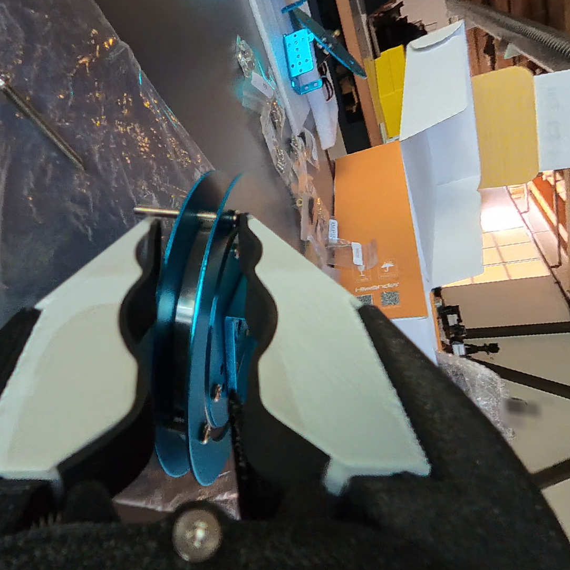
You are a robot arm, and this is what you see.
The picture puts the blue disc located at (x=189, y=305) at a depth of 12.3 centimeters.
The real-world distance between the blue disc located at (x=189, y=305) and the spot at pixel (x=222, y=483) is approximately 12.2 centimeters.
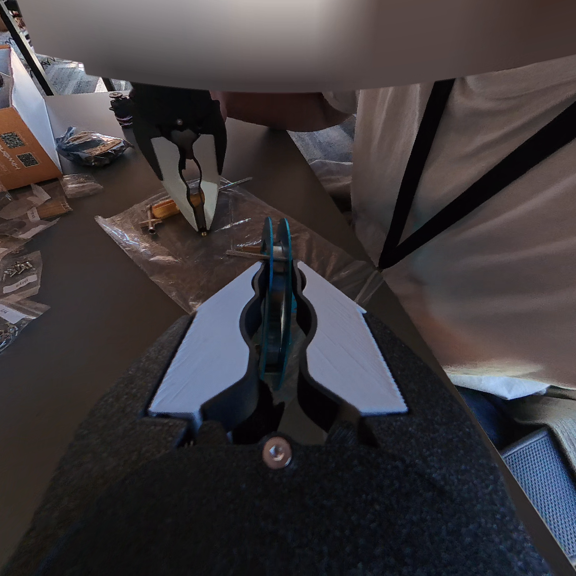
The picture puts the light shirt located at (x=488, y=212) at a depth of 21.0 centimeters.
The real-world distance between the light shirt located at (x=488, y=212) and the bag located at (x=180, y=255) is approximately 29.4 centimeters.
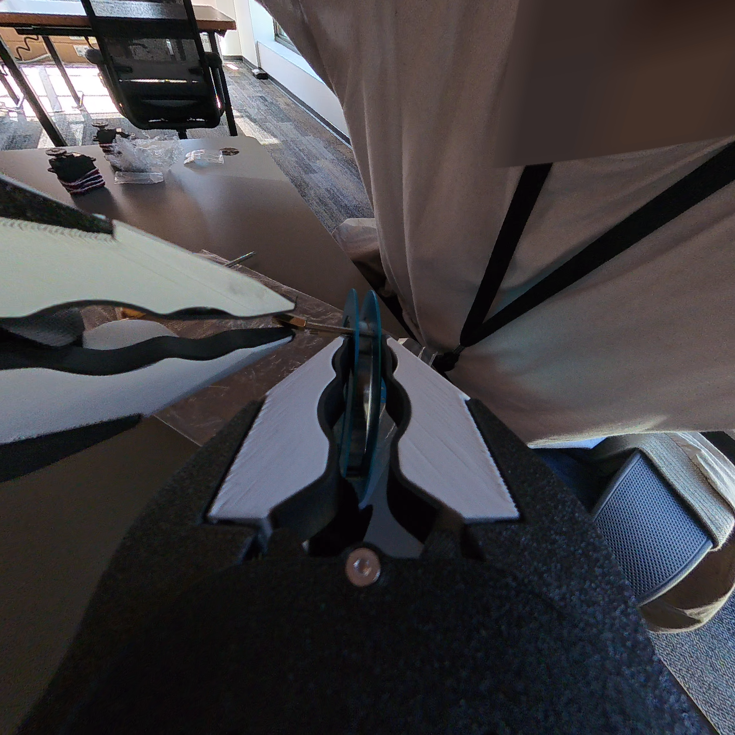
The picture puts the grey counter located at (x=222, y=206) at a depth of 42.8 centimeters.
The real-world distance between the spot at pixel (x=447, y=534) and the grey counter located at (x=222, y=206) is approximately 49.7 centimeters.
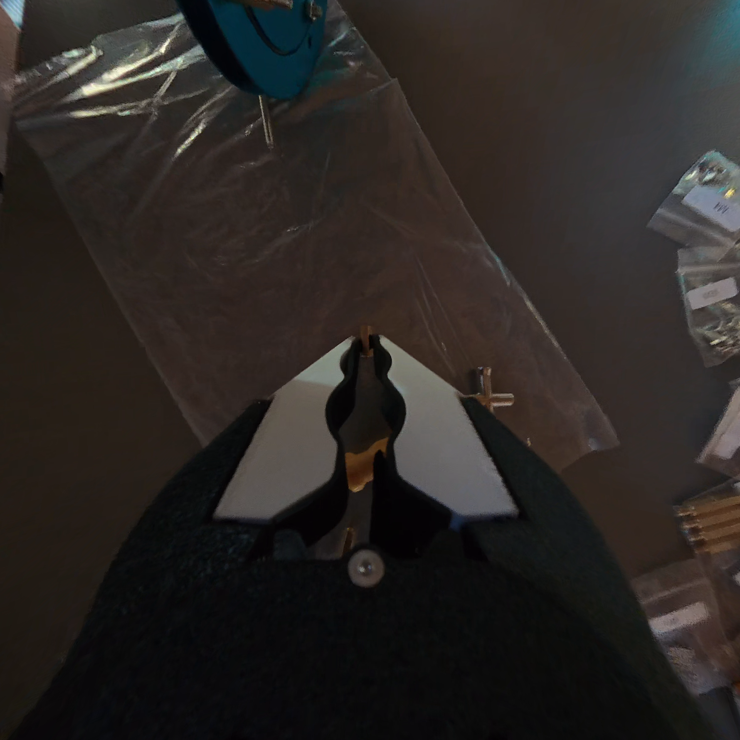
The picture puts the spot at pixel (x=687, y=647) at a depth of 15.0 centimeters.
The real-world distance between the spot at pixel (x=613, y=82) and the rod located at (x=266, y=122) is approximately 19.5 centimeters.
